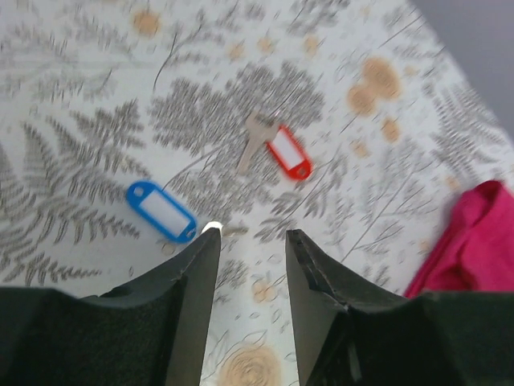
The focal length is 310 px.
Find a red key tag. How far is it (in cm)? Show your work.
Location: (293, 160)
Opposite edges: (276, 135), (306, 177)
Span in pixels = √((306 - 276)² + (177 - 135)²) = 52 px
Real span ≈ 3.9 cm
Distance from the camera = focal length × real span / span in pixels = 310 × 3.9 / 52 = 23.2 cm
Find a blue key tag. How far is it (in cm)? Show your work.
Location: (147, 199)
Opposite edges: (152, 223), (173, 197)
Span in pixels = √((173 - 152)² + (223 - 197)²) = 33 px
Real span ≈ 2.1 cm
Distance from the camera = focal length × real span / span in pixels = 310 × 2.1 / 33 = 19.7 cm
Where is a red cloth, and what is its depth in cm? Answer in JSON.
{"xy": [471, 259], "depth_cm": 25.7}
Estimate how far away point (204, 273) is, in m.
0.112
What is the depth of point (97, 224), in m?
0.179
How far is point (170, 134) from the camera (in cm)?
20.9
